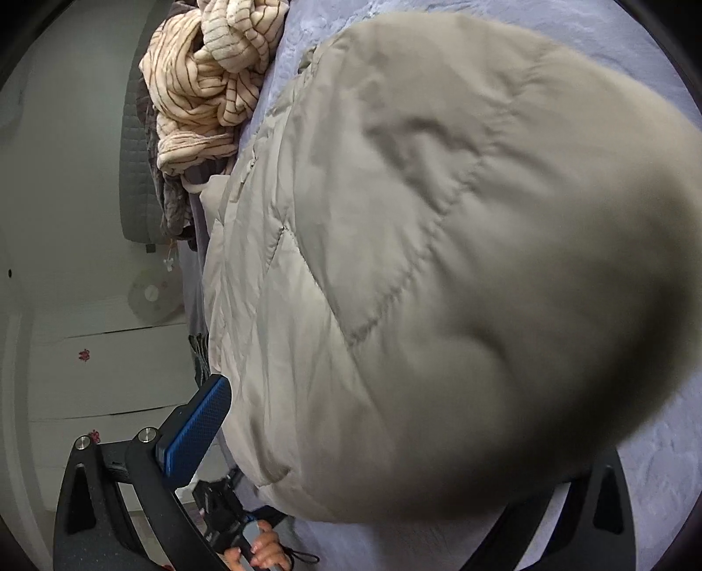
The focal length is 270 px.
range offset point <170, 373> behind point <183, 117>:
50.2 inches.
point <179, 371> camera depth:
64.2 inches.
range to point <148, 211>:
52.0 inches.
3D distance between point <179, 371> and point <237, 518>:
67.7 inches.
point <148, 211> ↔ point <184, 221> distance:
50.4 inches.
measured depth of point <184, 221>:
19.6 inches.
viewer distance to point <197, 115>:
12.6 inches.
